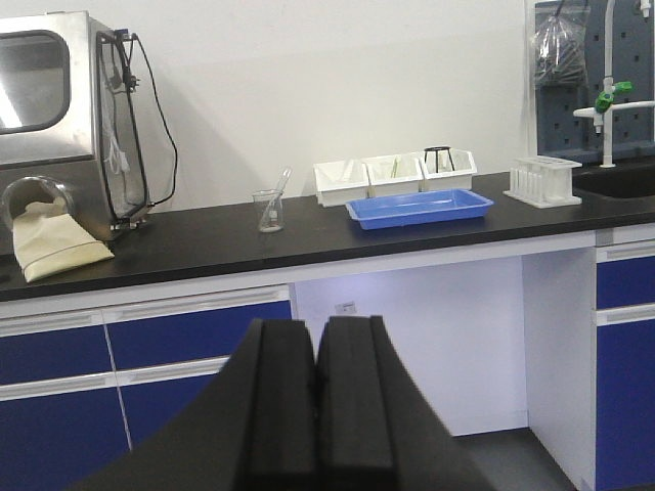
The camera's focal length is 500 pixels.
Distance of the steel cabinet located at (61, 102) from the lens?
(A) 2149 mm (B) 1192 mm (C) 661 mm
(B) 1192 mm
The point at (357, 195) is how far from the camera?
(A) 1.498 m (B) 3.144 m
(A) 1.498 m
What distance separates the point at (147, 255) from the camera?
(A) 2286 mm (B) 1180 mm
(B) 1180 mm
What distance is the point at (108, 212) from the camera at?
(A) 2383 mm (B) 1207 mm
(B) 1207 mm
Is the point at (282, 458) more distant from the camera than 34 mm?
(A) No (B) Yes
(B) Yes
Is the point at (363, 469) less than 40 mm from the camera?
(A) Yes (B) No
(B) No
